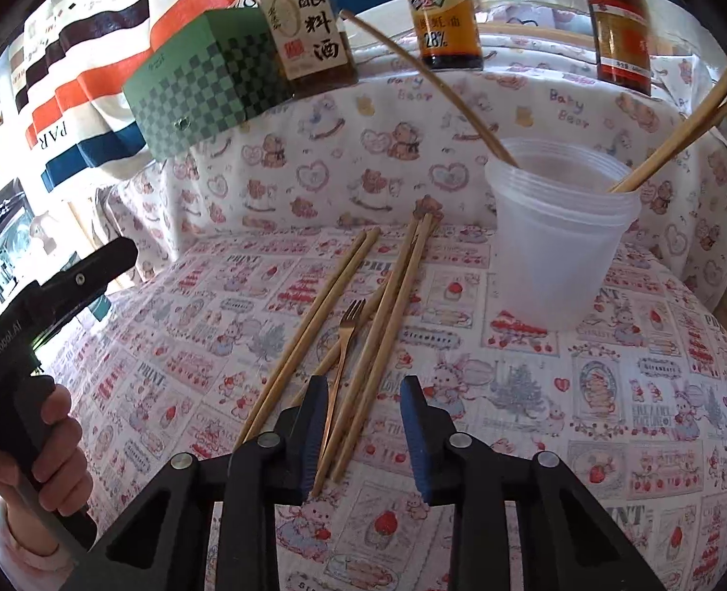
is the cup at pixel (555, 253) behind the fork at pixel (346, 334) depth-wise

no

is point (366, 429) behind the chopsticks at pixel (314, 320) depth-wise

no

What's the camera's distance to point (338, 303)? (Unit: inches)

about 9.0 in

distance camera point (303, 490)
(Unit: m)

about 0.064 m

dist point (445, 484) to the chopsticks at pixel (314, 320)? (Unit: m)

about 0.162 m

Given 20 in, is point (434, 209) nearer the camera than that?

yes

